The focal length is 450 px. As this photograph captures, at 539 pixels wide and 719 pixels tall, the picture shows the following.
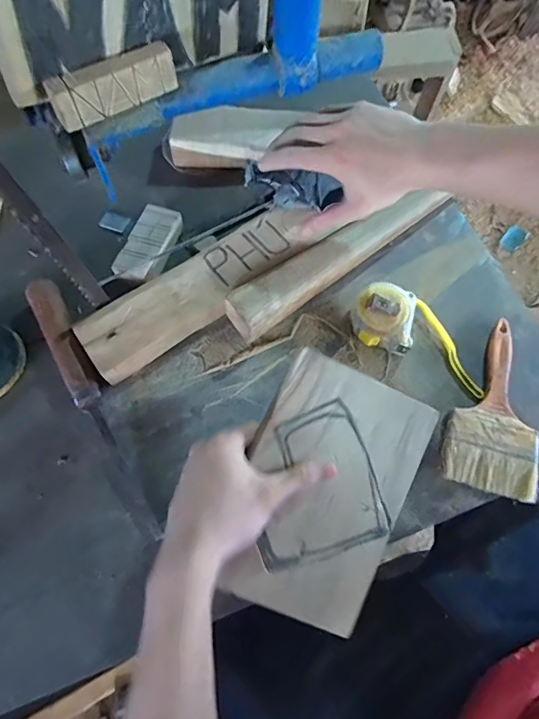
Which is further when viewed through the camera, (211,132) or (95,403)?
(211,132)

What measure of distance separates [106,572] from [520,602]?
1.275 ft

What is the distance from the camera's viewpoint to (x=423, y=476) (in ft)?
1.466

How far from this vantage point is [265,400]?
1.554 feet

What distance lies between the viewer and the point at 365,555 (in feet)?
1.289

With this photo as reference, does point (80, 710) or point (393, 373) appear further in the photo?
point (80, 710)

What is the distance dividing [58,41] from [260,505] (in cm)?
32.5

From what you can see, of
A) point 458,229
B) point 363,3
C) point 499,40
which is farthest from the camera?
point 499,40

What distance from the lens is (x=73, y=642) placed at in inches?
15.06

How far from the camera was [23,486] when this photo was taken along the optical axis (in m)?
0.431

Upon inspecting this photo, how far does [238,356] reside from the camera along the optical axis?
1.604ft

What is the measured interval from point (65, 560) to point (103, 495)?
0.063 meters

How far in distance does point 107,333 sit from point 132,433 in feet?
0.337

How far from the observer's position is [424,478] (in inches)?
17.56

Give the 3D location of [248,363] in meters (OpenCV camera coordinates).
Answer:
(-0.022, 0.005, 0.488)

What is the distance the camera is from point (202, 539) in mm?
321

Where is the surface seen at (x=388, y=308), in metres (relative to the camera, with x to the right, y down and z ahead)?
(0.126, -0.053, 0.479)

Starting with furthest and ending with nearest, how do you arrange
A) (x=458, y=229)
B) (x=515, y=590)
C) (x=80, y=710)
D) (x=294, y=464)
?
(x=80, y=710)
(x=458, y=229)
(x=515, y=590)
(x=294, y=464)

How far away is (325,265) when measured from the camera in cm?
49.2

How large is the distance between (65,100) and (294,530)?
0.343 metres

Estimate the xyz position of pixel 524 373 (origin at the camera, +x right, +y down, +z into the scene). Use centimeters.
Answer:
(27.3, 1.5, 48.5)

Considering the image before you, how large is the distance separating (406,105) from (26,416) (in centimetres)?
145.8

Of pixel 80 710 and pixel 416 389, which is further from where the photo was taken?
pixel 80 710
